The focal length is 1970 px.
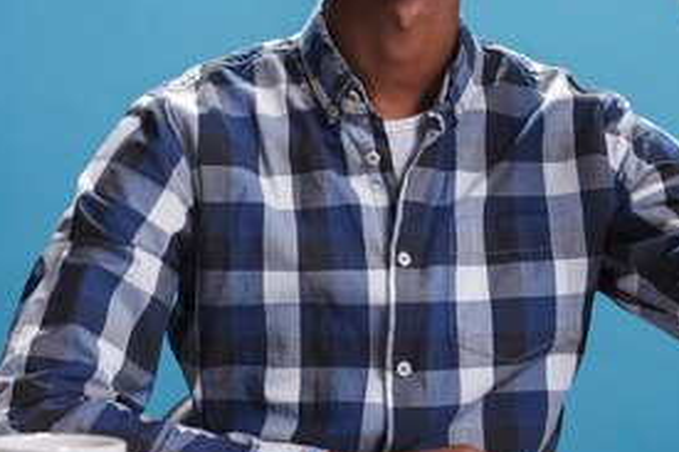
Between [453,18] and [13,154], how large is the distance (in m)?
1.15

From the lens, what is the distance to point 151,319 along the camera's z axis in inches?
75.0

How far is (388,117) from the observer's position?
202cm

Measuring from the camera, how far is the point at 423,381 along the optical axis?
1.95 meters

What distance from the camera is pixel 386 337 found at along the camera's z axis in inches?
76.7

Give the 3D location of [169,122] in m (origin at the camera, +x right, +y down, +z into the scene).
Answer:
(-0.17, -0.10, 1.97)

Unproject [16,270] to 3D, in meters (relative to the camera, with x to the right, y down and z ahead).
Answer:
(-0.50, 0.07, 3.02)

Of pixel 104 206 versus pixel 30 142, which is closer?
pixel 104 206

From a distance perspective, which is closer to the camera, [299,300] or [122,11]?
[299,300]

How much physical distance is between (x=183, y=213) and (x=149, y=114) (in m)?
0.11

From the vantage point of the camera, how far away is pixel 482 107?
6.69 ft

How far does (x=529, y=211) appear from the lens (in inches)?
79.3

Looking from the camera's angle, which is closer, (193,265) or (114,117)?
(193,265)

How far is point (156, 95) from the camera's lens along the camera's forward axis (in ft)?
6.53

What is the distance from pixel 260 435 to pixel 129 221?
0.82 ft

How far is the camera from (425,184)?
1978mm

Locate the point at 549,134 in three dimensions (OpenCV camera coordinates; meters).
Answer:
(0.22, -0.09, 2.04)

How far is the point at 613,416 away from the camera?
3.27 metres

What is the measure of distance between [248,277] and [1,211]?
1.14 meters

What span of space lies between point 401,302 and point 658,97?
146 centimetres

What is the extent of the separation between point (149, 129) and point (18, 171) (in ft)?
3.61
